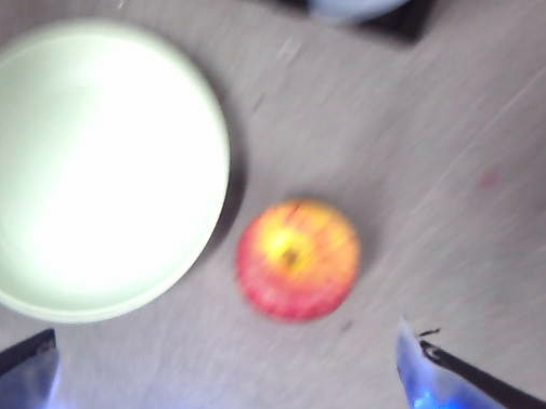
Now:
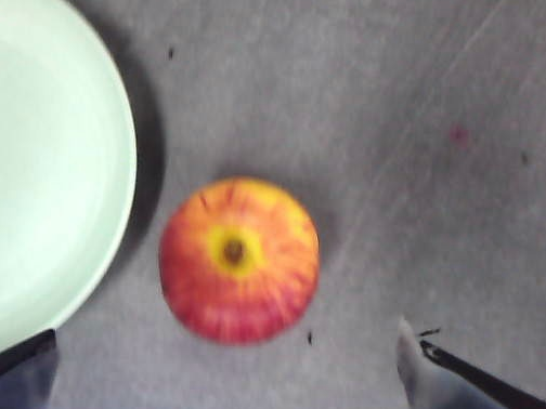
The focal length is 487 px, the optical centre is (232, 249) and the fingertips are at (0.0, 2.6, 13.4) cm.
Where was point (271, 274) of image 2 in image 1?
[315, 275]
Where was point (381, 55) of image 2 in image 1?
[428, 113]
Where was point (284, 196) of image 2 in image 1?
[335, 217]
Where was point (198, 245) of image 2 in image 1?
[264, 248]
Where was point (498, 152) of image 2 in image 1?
[524, 196]
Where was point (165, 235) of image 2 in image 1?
[242, 237]
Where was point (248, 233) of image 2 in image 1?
[302, 244]
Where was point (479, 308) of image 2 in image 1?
[493, 319]
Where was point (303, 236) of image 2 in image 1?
[343, 249]
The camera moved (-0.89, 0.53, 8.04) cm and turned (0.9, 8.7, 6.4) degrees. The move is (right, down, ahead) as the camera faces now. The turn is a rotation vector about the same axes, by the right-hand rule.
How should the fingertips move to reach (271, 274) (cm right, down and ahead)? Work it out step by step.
Same point in image 1: (315, 275)
Lens distortion: small
Without the rotation = (315, 275) rotated by (-0.9, -8.7, -6.4) degrees = (243, 277)
Parallax in x = 243 − 271 = -28 px
Pixels from centre = 243 − 232 = 11 px
Depth = (focal length × move right − pixels from centre × move ahead) / parallax = (487 × (-0.89) − 11 × 8.04) / (-28) = (-433.43 − 88.44) / (-28) = -521.87 / (-28) = 18.6 cm
Right of the camera = (x − centre x) × depth / focal length = (271 − 232) × 18.6 / 487 = 1.5 cm
Down from the camera = (y − centre y) × depth / focal length = (274 − 249) × 18.6 / 487 = 1.0 cm
Offset = (right, down, depth) − fingertips = (1.5, 1.0, 18.6) − (0.0, 2.6, 13.4) = (1.5, -1.6, 5.2) cm
Between the fingers? no
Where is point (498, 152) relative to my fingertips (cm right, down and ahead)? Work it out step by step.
Same point in image 1: (524, 196)
Lens distortion: small
Without the rotation = (524, 196) rotated by (-0.9, -8.7, -6.4) degrees = (424, 181)
Parallax in x = 424 − 498 = -74 px
Pixels from centre = 424 − 232 = 192 px
Depth = (focal length × move right − pixels from centre × move ahead) / parallax = (487 × (-0.89) − 192 × 8.04) / (-74) = (-433.43 − 1543.68) / (-74) = -1977.11 / (-74) = 26.7 cm
Right of the camera = (x − centre x) × depth / focal length = (498 − 232) × 26.7 / 487 = 14.6 cm
Down from the camera = (y − centre y) × depth / focal length = (152 − 249) × 26.7 / 487 = -5.3 cm
Offset = (right, down, depth) − fingertips = (14.6, -5.3, 26.7) − (0.0, 2.6, 13.4) = (14.6, -7.9, 13.3) cm
Between the fingers? no
